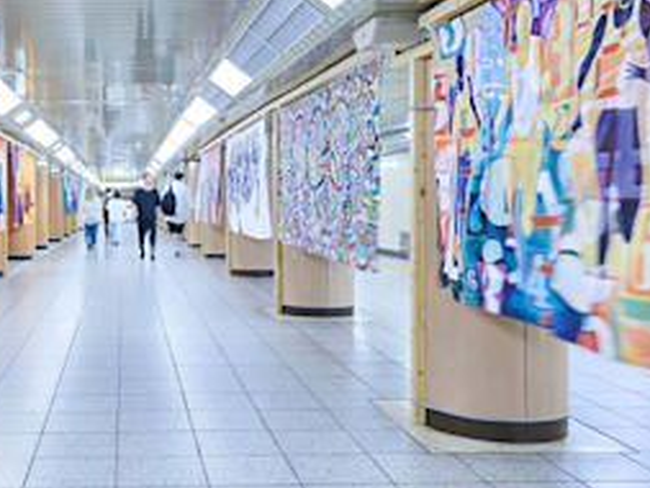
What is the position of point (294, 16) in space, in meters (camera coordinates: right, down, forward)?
(-0.28, -1.74, 5.89)

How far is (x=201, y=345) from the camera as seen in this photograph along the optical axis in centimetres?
760

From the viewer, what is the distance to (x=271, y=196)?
9.60m

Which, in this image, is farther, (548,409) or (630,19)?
(548,409)

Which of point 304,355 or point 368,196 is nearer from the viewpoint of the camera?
point 368,196

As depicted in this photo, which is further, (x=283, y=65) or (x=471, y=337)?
(x=283, y=65)

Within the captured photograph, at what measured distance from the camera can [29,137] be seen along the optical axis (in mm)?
15876

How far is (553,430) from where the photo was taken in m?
5.10

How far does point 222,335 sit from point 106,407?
305 cm

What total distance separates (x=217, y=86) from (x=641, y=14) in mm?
7328

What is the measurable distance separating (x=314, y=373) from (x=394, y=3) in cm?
302

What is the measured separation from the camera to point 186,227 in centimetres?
2305

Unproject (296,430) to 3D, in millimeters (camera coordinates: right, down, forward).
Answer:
(-233, 1178, 4994)

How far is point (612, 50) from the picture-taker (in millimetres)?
3104

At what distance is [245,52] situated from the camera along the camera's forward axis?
7.44 m

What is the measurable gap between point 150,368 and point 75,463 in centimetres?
244

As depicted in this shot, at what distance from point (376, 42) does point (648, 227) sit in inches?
129

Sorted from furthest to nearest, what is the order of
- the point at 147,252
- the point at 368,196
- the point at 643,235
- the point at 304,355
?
the point at 147,252 > the point at 304,355 > the point at 368,196 > the point at 643,235

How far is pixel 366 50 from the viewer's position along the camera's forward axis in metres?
5.82

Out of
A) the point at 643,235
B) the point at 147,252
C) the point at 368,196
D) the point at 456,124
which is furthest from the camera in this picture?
the point at 147,252

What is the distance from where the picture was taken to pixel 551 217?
3.61 meters

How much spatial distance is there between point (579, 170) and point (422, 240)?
1867 mm

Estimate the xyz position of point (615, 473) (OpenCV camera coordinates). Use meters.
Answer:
(1.42, 1.20, 4.62)
